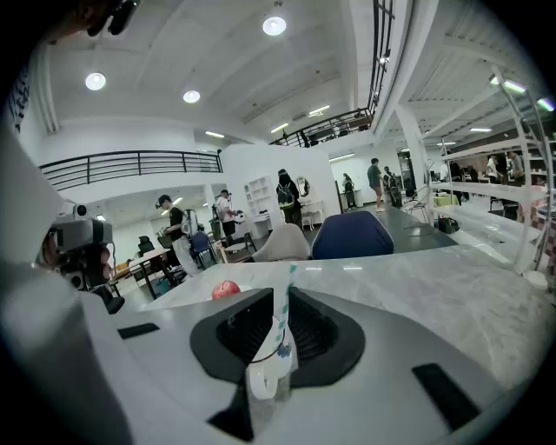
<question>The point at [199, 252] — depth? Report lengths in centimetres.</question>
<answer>roughly 256.7 cm</answer>
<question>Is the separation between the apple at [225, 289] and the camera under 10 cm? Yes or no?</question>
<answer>no</answer>
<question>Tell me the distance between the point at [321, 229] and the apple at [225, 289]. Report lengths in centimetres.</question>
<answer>roughly 60.2 cm</answer>
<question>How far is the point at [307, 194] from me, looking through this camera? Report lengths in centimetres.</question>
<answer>roughly 364.8 cm</answer>
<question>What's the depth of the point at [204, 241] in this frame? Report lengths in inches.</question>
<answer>roughly 114.3 in</answer>
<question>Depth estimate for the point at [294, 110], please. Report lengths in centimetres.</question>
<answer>roughly 591.2 cm</answer>
